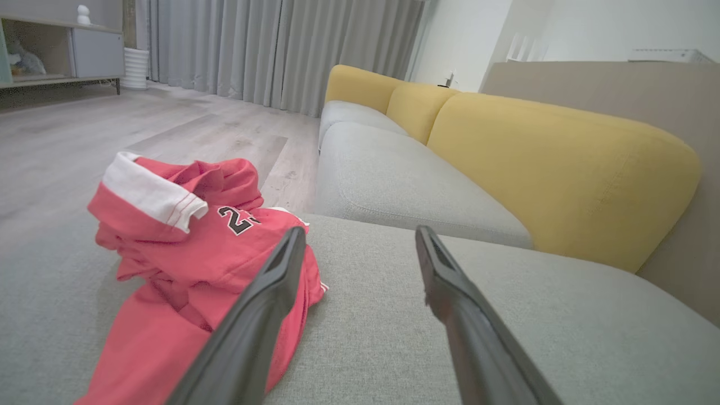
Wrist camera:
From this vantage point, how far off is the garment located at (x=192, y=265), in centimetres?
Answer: 19.7 centimetres, roughly.
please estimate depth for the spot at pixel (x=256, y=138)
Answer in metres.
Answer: The camera is 2.067 metres from the spot at pixel (x=256, y=138).
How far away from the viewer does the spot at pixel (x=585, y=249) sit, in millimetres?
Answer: 696 millimetres, roughly.
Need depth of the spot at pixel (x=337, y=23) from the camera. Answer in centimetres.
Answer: Somewhere near 313.9 centimetres.
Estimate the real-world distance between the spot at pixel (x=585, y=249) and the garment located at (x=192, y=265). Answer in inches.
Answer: My estimate is 34.1 inches.
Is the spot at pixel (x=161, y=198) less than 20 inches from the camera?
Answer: Yep
